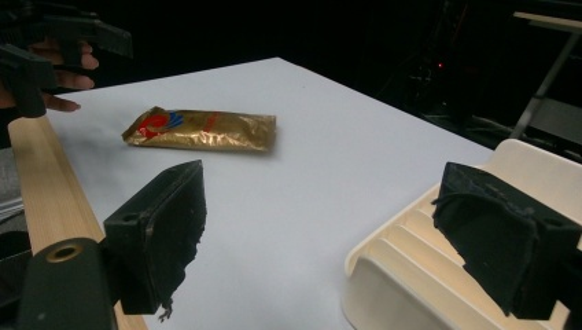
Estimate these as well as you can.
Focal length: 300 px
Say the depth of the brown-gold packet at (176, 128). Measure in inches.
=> Maybe 16 inches.
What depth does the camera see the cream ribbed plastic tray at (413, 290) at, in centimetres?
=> Somewhere near 15 centimetres.
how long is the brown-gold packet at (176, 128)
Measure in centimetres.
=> around 19 centimetres
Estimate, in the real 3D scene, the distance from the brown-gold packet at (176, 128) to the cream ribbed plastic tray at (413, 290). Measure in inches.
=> Somewhere around 13 inches.
